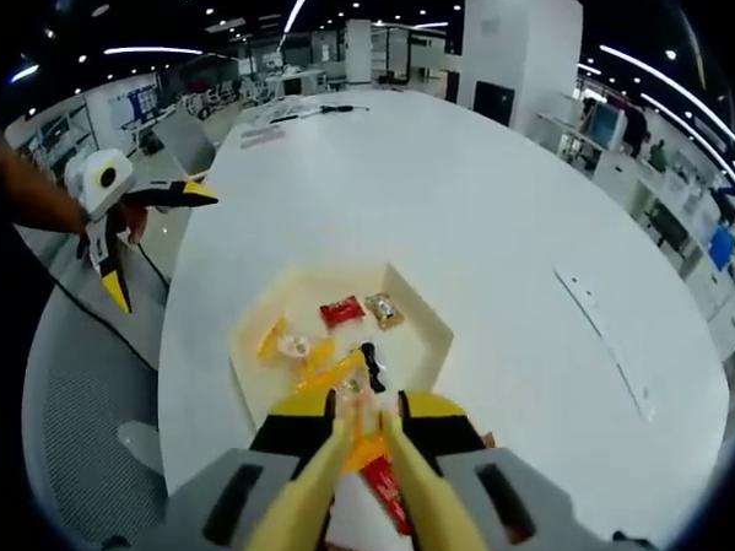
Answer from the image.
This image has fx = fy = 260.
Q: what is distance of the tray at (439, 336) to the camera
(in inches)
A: Close to 9.5 inches.
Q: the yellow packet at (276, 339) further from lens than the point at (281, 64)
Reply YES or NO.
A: NO.
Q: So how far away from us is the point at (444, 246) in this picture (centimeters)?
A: 36.2 centimeters or so.
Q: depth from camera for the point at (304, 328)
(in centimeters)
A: The depth is 26.8 centimeters.
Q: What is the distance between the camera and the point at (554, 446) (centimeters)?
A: Somewhere near 17.0 centimeters.
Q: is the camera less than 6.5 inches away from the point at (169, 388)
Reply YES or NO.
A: NO.
